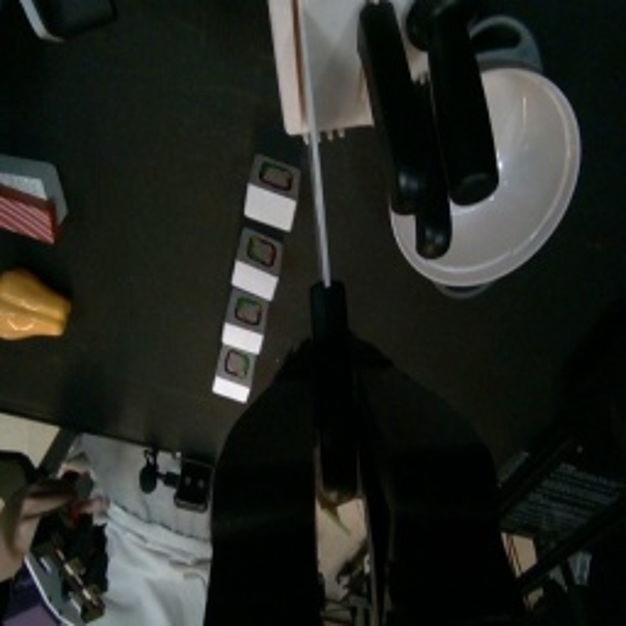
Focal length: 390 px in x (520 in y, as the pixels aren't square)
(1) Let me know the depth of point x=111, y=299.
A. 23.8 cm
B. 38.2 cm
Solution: B
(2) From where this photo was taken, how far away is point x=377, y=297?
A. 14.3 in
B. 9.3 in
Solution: A
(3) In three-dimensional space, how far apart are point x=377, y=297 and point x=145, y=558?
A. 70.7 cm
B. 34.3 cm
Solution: A
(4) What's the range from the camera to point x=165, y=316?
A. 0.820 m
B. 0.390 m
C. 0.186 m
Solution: B
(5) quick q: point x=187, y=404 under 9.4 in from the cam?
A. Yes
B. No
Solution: B
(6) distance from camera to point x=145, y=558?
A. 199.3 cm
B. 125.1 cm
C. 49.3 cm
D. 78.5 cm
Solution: D
